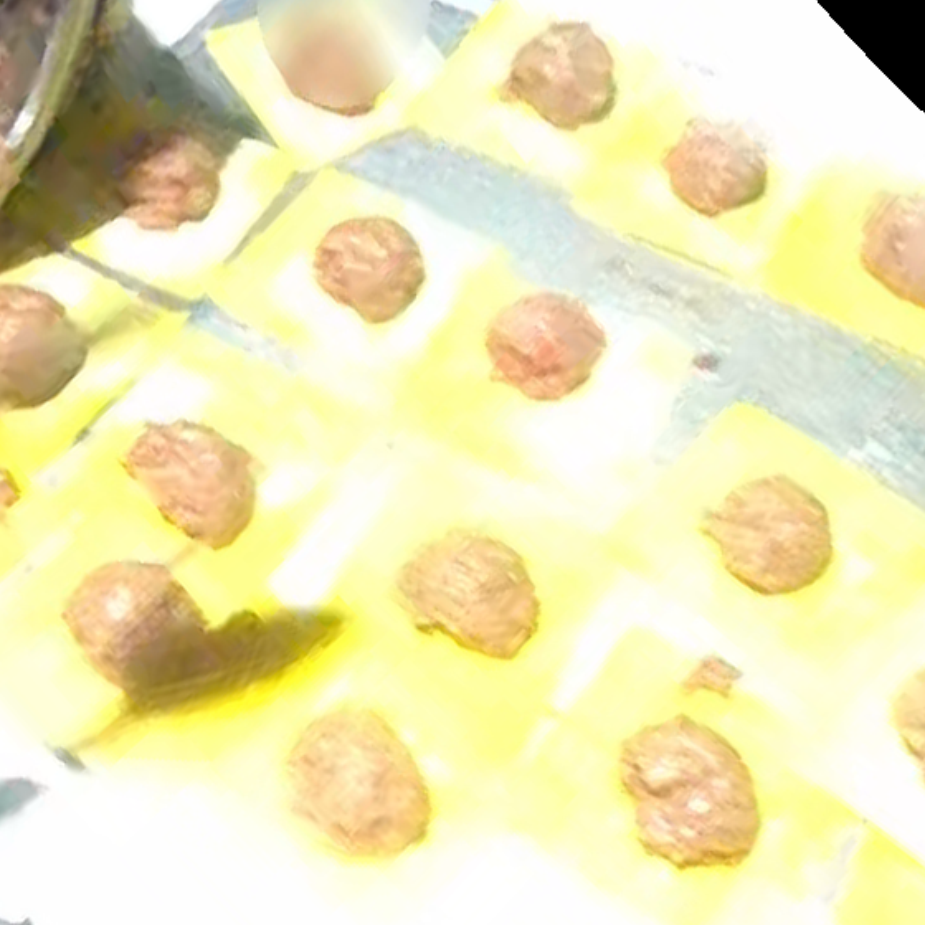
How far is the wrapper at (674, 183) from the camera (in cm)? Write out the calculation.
Endpoints: (613, 143), (782, 223)
Real size ≈ 6.5 cm
Size in the image = √((782 - 613)² + (223 - 143)²) = 187 px
Focal length ≈ 1220 px
Distance = focal length × real size / size in the image = 1220 × 6.5 / 187 = 42.4 cm
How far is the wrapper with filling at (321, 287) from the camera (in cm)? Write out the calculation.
Endpoints: (276, 215), (443, 339)
Real size ≈ 6.9 cm
Size in the image = √((443 - 276)² + (339 - 215)²) = 208 px
Distance = focal length × real size / size in the image = 1220 × 6.9 / 208 = 40.5 cm
